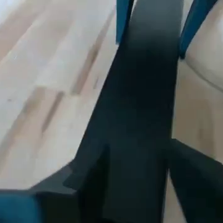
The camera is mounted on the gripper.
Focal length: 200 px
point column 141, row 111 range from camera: 0.108 m.
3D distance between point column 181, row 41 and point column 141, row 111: 0.073 m.
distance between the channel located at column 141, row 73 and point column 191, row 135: 0.098 m.
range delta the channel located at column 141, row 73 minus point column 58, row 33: -0.118 m.
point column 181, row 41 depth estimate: 0.146 m.
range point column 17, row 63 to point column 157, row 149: 0.175 m.
